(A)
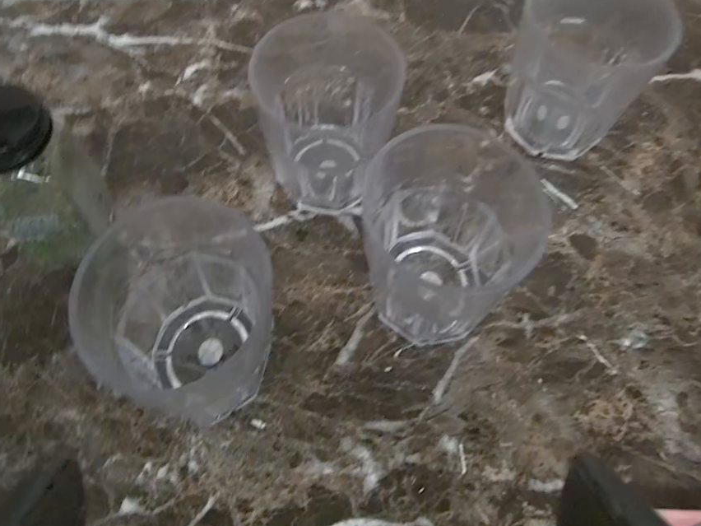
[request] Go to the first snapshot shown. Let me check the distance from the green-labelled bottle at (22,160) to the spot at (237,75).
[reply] 0.188m
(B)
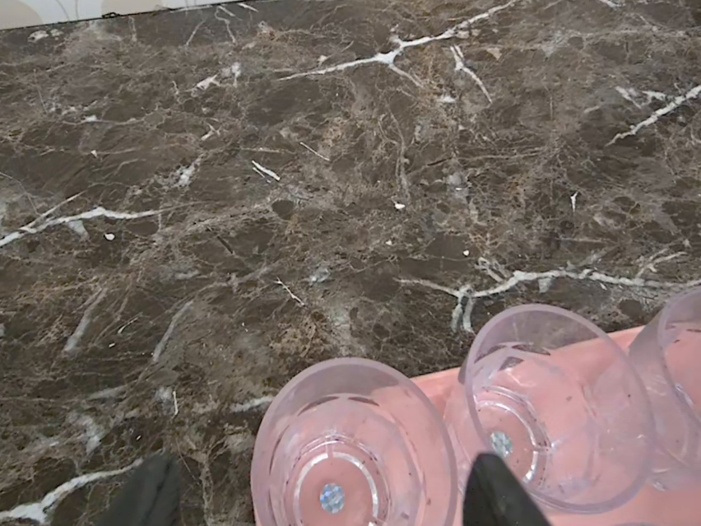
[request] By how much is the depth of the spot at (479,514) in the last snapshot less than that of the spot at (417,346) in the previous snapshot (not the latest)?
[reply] 0.222m
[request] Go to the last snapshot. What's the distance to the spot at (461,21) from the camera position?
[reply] 0.516m
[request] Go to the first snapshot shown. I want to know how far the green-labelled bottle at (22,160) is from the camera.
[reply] 0.247m
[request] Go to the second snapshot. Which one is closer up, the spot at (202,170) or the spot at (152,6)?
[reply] The spot at (202,170)
